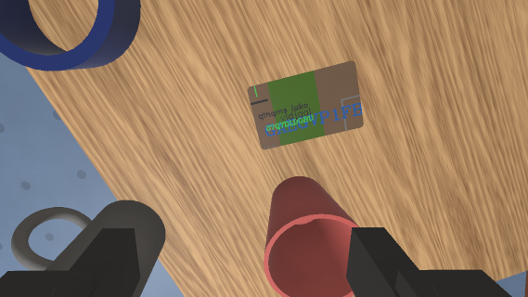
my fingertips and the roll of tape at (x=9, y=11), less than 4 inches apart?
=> no
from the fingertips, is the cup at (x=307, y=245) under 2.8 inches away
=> no
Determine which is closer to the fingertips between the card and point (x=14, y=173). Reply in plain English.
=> Among the card and point (x=14, y=173), the end effector's fingertips are closer to the card.
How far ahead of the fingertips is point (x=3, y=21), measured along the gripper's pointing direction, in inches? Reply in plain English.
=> Looking down the gripper's axis, the fingertips are behind point (x=3, y=21) by 4.9 inches.
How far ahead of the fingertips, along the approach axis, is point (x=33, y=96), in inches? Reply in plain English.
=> Looking down the gripper's axis, the fingertips are behind point (x=33, y=96) by 6.4 inches.
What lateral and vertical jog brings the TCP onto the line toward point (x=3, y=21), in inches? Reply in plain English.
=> To line the gripper up with point (x=3, y=21), it should move 6.3 inches to the left and 3.6 inches up.
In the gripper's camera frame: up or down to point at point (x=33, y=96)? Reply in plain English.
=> Pointing the TCP at point (x=33, y=96) means moving it in the image up.
